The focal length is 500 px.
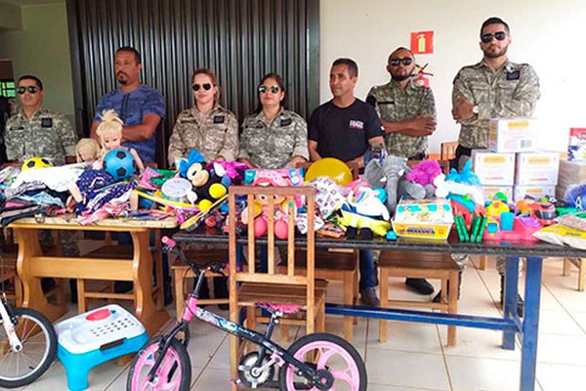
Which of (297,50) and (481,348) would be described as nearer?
(481,348)

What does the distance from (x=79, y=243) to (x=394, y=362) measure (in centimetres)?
352

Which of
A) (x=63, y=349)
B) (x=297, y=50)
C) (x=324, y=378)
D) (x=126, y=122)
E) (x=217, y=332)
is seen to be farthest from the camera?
(x=297, y=50)

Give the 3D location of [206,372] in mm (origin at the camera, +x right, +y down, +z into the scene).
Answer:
(-416, 853, 2402)

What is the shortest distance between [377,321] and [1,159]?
3699 millimetres

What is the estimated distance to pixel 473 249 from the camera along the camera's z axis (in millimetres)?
1887

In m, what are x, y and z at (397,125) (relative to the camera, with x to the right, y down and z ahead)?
(0.77, -0.51, 3.67)

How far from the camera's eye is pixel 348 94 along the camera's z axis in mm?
3363

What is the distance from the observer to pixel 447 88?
4.56 m

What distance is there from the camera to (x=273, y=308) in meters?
2.01

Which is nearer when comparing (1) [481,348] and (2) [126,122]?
(1) [481,348]

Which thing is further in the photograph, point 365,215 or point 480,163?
point 480,163

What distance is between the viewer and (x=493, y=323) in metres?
2.21

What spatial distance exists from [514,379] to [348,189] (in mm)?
1180

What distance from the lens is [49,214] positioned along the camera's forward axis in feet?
7.93

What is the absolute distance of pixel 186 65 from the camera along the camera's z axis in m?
4.91

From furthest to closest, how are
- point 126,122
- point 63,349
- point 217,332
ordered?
1. point 126,122
2. point 217,332
3. point 63,349

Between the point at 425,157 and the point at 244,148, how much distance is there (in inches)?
56.6

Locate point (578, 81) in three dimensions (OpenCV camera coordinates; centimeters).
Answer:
(248, -99, 434)

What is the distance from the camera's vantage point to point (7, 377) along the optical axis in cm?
230

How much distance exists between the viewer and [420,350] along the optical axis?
260cm

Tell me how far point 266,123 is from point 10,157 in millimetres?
1984

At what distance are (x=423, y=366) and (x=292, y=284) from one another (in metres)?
0.81
